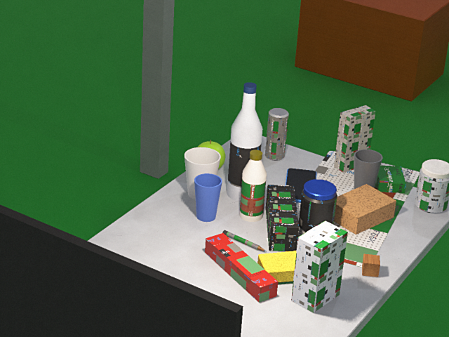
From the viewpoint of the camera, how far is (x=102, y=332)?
187.7 cm

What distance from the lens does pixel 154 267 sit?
2.44 meters

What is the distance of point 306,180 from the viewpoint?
2.80m

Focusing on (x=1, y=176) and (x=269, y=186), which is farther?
(x=1, y=176)

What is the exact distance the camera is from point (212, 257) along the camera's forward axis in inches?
97.30

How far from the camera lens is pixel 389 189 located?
9.115 ft

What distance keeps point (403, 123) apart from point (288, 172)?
191.7 cm

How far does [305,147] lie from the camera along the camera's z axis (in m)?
4.40

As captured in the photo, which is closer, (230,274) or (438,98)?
(230,274)

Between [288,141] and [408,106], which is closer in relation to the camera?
[288,141]

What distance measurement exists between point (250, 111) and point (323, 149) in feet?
5.96

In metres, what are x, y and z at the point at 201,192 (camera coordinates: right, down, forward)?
(-0.054, 0.055, 2.565)

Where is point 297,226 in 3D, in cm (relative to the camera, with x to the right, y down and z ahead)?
(16.8, 13.2, 249.0)

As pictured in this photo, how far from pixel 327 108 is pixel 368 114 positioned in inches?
75.24

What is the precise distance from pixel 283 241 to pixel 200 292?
797 mm

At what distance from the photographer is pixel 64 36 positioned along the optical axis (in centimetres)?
523.8

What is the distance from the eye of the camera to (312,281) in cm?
228.8
